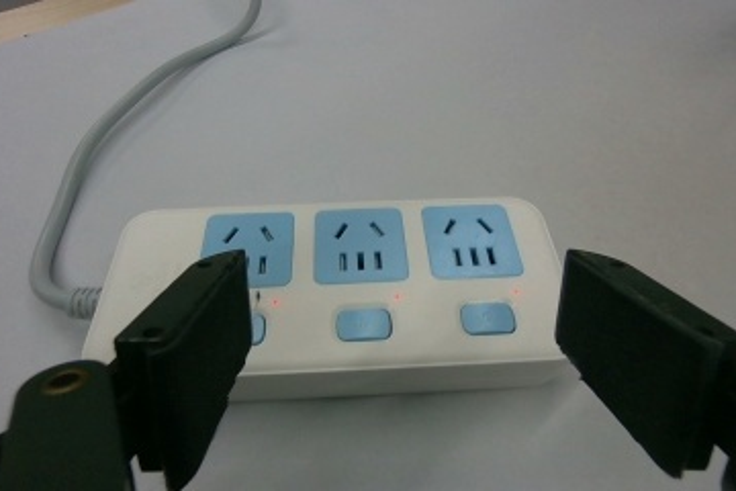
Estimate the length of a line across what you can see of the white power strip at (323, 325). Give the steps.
Actual size ~ 7.2 cm
Edge pixels: (318, 206), (326, 396)
Apparent size = sqrt((326 - 318)**2 + (396 - 206)**2) = 190 px
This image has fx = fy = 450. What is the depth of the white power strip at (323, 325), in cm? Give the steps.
Distance = focal length * actual size / apparent size = 450 * 7.2 / 190 = 17.1 cm
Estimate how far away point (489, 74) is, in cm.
28.9
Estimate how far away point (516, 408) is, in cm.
16.3
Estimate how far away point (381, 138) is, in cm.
25.0
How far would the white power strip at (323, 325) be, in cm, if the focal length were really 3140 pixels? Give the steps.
Distance = focal length * actual size / apparent size = 3140 * 7.2 / 190 = 119.0 cm
